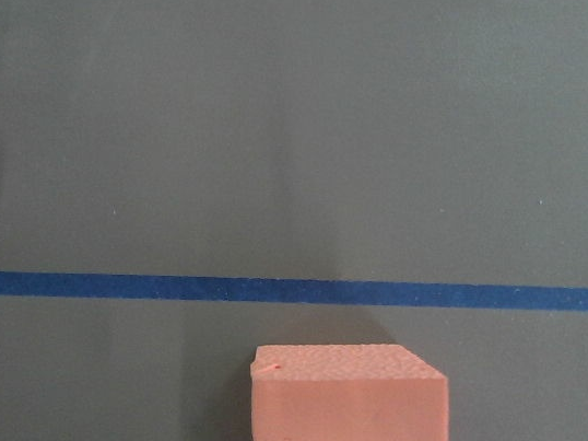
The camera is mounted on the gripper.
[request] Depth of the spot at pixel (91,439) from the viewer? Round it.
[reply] about 21 cm
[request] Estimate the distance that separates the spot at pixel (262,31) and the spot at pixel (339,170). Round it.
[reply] about 7 cm
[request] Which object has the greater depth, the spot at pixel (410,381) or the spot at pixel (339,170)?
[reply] the spot at pixel (339,170)
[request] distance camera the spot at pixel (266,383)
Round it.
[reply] about 15 cm
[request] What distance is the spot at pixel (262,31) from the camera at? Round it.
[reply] about 22 cm
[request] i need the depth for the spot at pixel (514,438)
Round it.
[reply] about 21 cm
